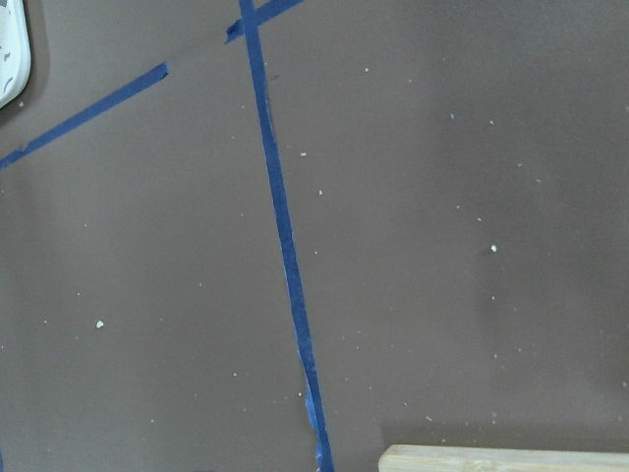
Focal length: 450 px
Of the two, point x=178, y=16 and point x=88, y=442, the one nearest the camera is point x=178, y=16.
Ranking point x=136, y=283 and point x=529, y=183 by depth, the farther comes out as point x=136, y=283.
Between point x=359, y=446 and point x=613, y=113, the object deeper in the scene is point x=359, y=446.
The range from the camera to point x=472, y=248 is 205 millimetres.
